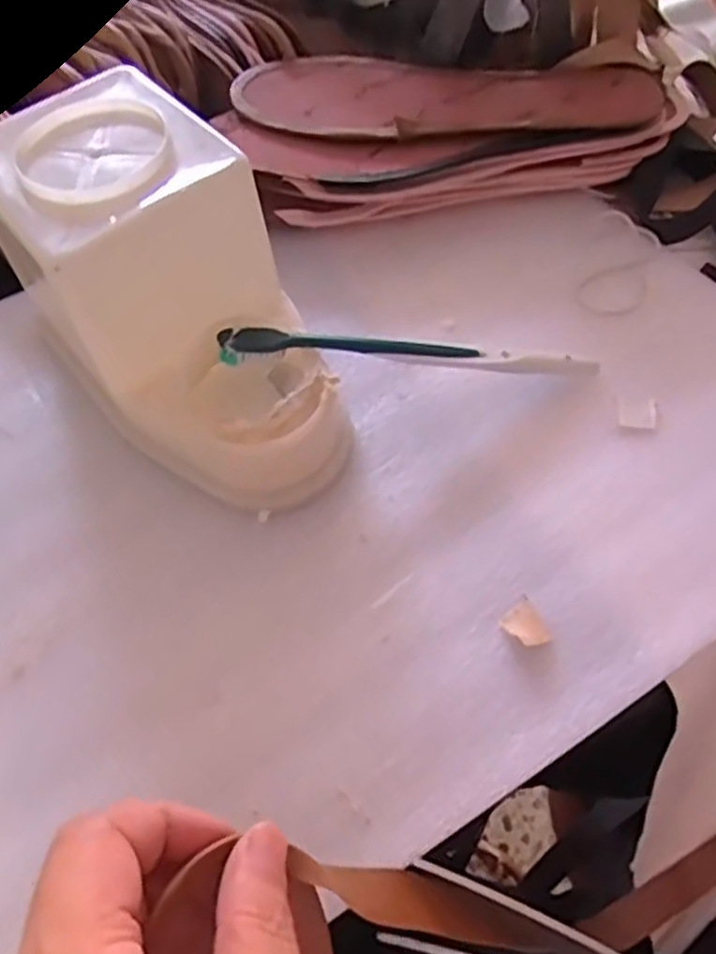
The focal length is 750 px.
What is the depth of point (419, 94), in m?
0.436
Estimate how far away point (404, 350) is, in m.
0.354
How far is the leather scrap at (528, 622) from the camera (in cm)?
30.9
